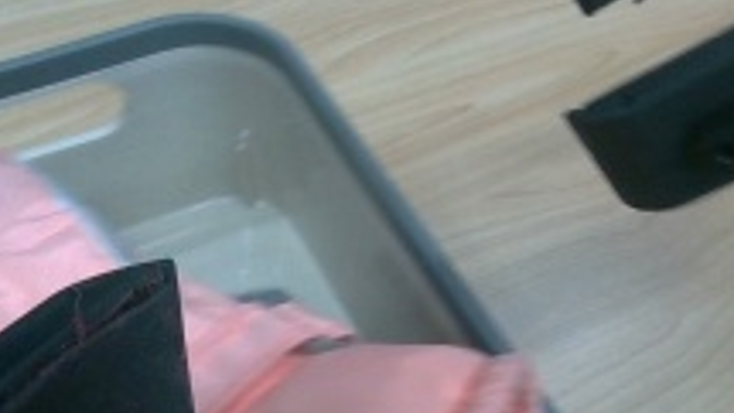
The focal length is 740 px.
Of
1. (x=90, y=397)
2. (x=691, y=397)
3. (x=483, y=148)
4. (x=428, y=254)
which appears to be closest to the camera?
(x=90, y=397)

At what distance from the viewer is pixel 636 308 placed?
29.8cm

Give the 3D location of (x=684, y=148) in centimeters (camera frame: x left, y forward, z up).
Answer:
(-5.2, 11.6, 1.0)

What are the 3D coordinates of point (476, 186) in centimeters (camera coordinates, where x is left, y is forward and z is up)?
(-5.2, 34.5, 0.9)

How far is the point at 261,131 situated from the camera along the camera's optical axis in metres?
0.303

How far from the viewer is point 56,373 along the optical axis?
69 millimetres

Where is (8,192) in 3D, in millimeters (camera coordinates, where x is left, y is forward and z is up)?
(90, 205, 3)

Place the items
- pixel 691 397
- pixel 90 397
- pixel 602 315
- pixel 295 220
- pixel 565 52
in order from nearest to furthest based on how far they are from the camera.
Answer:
pixel 90 397 < pixel 691 397 < pixel 602 315 < pixel 295 220 < pixel 565 52

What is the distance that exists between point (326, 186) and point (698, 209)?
183mm

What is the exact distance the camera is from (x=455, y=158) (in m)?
0.357

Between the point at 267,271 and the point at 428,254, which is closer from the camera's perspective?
the point at 428,254

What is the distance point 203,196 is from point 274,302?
6.1cm

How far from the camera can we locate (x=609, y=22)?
0.430 meters

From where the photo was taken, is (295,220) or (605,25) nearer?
(295,220)

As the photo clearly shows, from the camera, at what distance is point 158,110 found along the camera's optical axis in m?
0.295

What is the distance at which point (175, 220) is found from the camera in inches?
12.92

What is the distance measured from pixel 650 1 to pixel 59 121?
33.5 centimetres

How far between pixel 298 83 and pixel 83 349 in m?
0.198

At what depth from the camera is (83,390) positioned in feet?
0.236

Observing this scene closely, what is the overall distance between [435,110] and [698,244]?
145mm

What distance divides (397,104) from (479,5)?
101 millimetres

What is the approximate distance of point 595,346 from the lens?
28.7 centimetres

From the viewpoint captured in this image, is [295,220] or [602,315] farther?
[295,220]
